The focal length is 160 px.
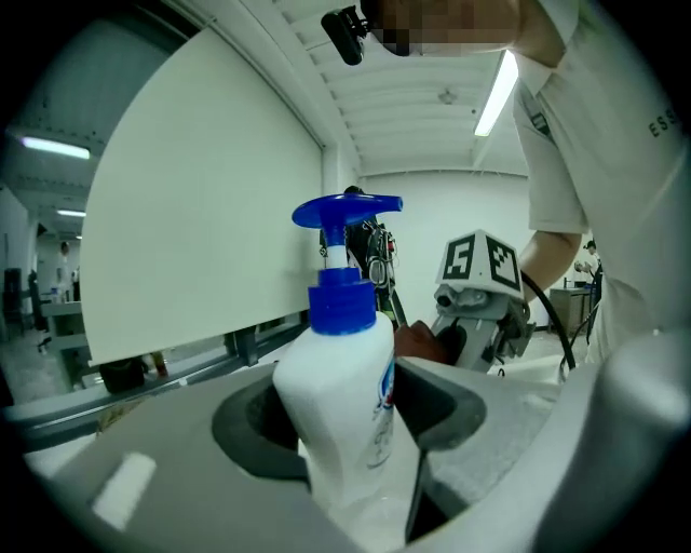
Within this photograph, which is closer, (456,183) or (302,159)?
(302,159)

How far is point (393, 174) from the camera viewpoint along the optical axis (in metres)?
2.447

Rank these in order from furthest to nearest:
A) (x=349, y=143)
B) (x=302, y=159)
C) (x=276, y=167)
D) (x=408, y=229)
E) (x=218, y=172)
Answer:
(x=408, y=229), (x=349, y=143), (x=302, y=159), (x=276, y=167), (x=218, y=172)

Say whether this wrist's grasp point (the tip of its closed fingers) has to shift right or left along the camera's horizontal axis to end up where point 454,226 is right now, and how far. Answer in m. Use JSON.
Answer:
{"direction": "right", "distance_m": 1.651}

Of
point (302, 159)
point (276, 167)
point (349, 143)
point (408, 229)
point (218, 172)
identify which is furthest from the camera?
point (408, 229)

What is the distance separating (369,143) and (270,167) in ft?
5.852

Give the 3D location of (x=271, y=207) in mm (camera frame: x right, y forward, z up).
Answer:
(-517, 1017, 480)

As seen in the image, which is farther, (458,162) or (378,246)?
(458,162)

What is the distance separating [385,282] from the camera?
1050mm

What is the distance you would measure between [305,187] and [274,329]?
1.384m

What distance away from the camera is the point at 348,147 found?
6.278 ft

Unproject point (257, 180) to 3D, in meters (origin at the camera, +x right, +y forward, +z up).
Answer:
(-0.570, 0.879, 0.620)

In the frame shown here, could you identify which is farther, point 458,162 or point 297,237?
point 458,162

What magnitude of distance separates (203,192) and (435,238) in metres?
2.680

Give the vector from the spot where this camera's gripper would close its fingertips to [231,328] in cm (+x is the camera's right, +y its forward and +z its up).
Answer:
(-61.2, 62.1, -22.0)

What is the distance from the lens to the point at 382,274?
1034 millimetres

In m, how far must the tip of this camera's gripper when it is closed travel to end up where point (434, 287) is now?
2.569

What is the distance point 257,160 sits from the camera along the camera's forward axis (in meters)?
0.854

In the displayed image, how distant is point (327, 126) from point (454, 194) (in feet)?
6.863

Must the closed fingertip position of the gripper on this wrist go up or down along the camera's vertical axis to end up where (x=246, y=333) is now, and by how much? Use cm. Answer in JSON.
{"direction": "down", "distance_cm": 29.4}

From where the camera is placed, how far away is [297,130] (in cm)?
120.9

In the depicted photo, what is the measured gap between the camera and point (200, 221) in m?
0.576

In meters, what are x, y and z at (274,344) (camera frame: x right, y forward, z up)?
(-0.573, 1.188, -0.539)

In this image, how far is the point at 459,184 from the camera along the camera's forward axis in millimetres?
2108

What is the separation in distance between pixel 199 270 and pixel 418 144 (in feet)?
9.510

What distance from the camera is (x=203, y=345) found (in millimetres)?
825

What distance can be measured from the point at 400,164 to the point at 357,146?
75.1 cm
